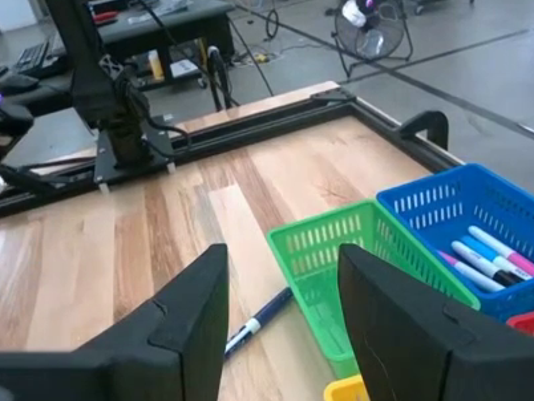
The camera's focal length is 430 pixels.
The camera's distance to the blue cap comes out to 0.409 m.
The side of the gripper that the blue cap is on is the right.
